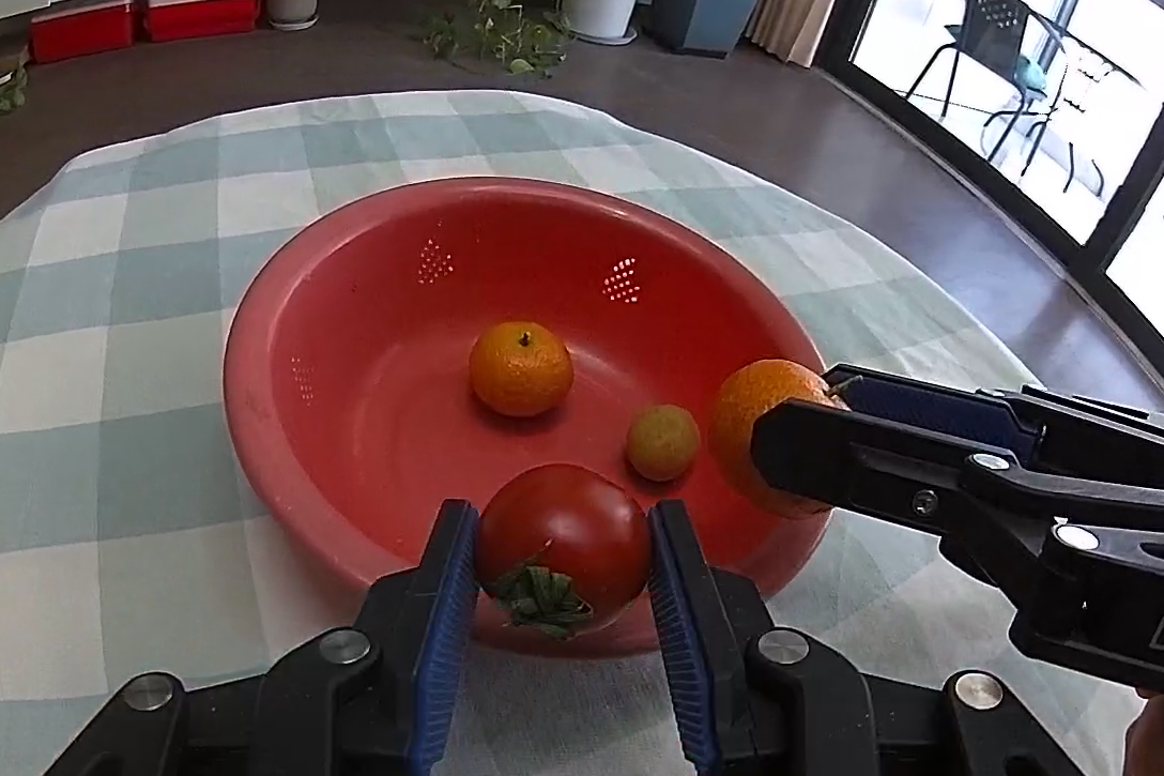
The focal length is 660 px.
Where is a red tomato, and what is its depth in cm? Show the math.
Location: (561, 544)
Edge pixels: (508, 482), (617, 612)
Apparent span = sqrt((617 - 508)^2 + (612 - 482)^2) = 170 px
Actual span: about 2.9 cm
Distance from the camera = focal length * actual span / apparent span = 660 * 2.9 / 170 = 11.3 cm
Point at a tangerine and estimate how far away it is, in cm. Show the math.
Location: (519, 365)
Edge pixels: (469, 369), (572, 369)
Apparent span = 572 - 469 = 103 px
Actual span: about 3.8 cm
Distance from the camera = focal length * actual span / apparent span = 660 * 3.8 / 103 = 24.3 cm
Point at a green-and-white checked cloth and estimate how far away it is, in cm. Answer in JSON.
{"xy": [20, 519], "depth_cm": 16.5}
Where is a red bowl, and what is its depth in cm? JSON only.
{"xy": [358, 423], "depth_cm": 22.7}
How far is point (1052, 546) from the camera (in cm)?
7.1
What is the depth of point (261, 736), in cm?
6.1
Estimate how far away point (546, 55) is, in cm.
175.3
